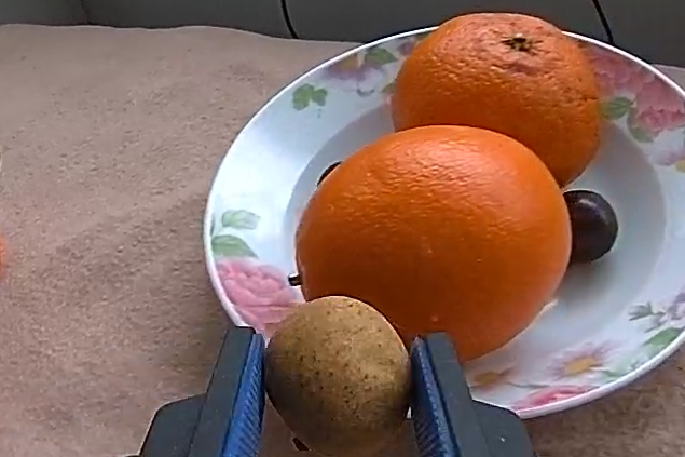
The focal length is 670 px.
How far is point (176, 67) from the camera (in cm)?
35.5
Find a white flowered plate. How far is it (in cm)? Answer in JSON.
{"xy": [622, 317], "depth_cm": 17.6}
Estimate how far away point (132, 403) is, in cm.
21.0
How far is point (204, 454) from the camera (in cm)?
8.3
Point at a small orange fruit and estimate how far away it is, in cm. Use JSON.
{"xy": [508, 72], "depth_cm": 20.3}
